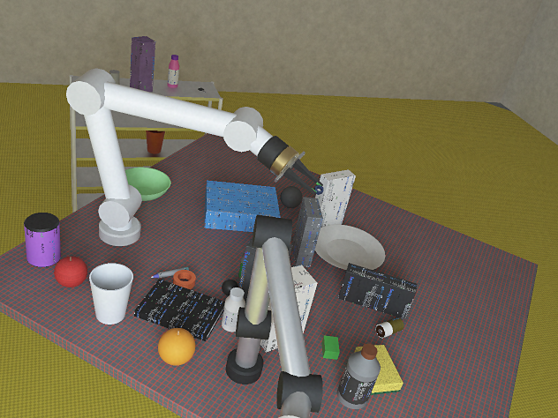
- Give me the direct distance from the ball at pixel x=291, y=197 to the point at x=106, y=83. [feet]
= 2.1
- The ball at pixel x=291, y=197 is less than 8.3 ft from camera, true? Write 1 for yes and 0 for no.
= 1
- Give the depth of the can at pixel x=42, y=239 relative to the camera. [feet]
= 4.3
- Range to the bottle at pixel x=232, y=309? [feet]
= 4.1
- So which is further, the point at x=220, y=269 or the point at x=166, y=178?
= point at x=166, y=178
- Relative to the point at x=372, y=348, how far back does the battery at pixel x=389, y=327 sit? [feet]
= 0.7
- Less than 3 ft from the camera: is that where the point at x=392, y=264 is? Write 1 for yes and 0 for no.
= 0
